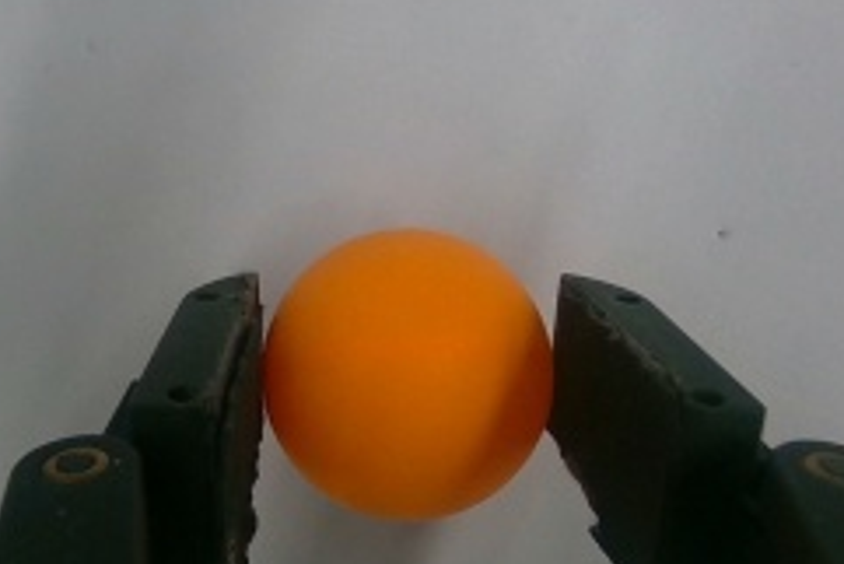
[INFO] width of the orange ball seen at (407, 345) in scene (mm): 33
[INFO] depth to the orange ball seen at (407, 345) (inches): 3
